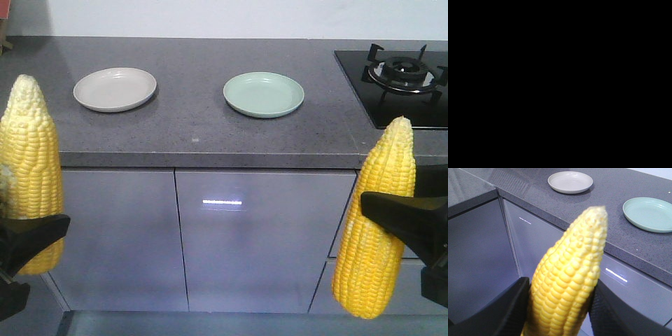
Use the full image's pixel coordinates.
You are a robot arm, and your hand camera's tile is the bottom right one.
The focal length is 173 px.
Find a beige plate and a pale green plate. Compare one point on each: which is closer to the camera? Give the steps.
Beige plate: pixel (570, 182), depth ≈ 85.1 cm
Pale green plate: pixel (649, 214), depth ≈ 63.8 cm
Compare the depths: 63.8 < 85.1
Closer to the camera: pale green plate
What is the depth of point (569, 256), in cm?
9.3
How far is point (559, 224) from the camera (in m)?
0.654
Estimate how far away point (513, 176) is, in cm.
89.8
